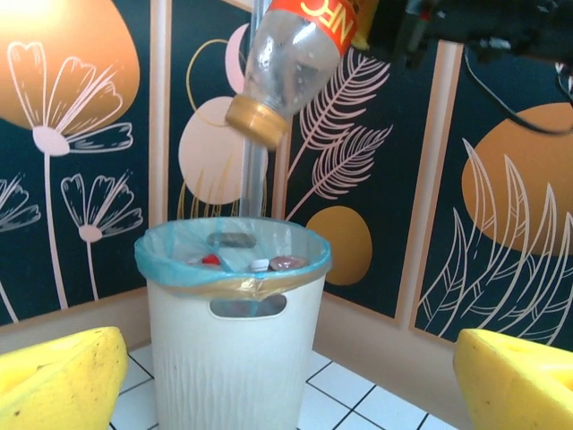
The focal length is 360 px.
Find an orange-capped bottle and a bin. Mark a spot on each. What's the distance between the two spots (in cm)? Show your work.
Orange-capped bottle: at (289, 55), depth ≈ 20.8 cm
Bin: at (234, 358), depth ≈ 41.3 cm
Gap in the image plane ≈ 26.8 cm
Depth gap = 41.3 - 20.8 = 20.5 cm
Straight-line distance = sqrt(gap in the image plane^2 + depth gap^2) = sqrt(26.8^2 + 20.5^2) = 33.7 cm
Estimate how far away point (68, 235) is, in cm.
61.3
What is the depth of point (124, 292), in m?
0.717
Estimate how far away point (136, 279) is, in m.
0.731
